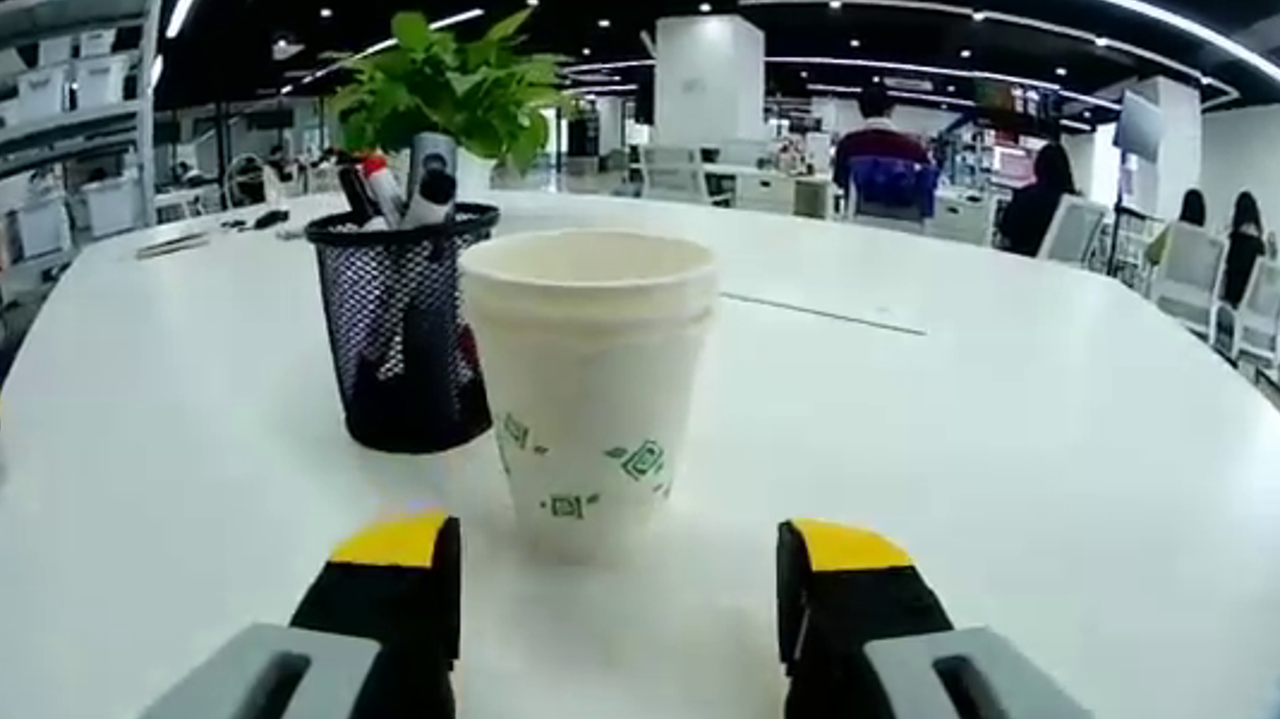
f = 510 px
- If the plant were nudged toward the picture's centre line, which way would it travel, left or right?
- right
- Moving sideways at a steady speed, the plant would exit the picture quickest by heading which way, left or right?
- left
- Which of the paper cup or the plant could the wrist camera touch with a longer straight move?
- the plant
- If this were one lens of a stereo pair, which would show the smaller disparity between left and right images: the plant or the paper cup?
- the plant
